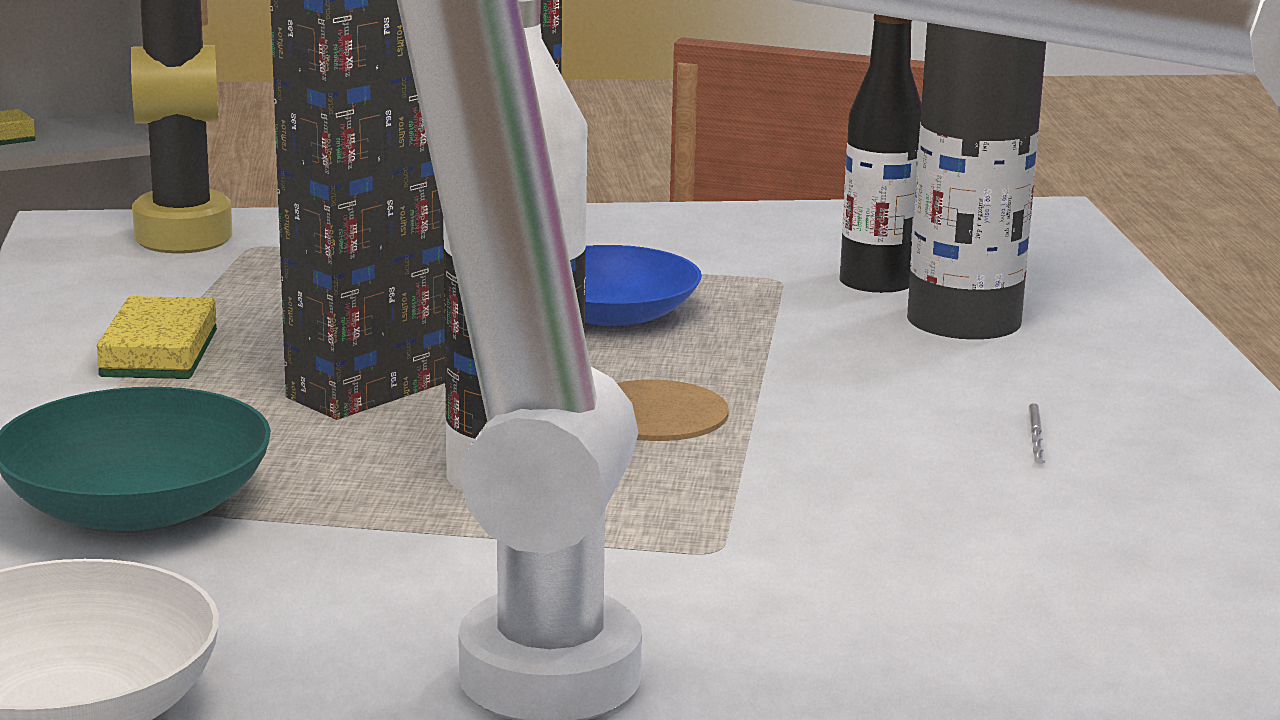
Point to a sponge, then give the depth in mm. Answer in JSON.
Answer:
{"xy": [157, 337], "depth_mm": 1598}

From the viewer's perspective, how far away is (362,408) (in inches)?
60.82

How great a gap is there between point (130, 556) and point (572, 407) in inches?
13.83

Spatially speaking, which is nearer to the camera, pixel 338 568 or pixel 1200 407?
pixel 338 568

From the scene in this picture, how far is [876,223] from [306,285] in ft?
1.609

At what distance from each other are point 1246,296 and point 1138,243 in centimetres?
36.9

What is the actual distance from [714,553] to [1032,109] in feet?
1.605

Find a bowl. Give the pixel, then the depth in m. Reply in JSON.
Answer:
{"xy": [132, 455], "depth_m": 1.446}

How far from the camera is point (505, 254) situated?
109.4cm

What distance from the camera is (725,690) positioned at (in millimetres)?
1201

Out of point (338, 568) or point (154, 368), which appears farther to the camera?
point (154, 368)

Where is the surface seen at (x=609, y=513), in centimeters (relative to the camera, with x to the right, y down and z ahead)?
(-1.9, 9.5, 140.2)

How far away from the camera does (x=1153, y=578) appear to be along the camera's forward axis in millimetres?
1335

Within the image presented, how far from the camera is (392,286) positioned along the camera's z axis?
1535mm

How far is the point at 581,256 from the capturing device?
1.387m

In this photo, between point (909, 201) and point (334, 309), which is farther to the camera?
point (909, 201)

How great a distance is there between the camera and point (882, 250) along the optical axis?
178.5 centimetres

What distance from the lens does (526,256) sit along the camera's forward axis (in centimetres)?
109.6

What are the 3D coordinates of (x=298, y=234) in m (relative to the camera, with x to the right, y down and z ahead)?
(-0.228, -0.084, 1.507)
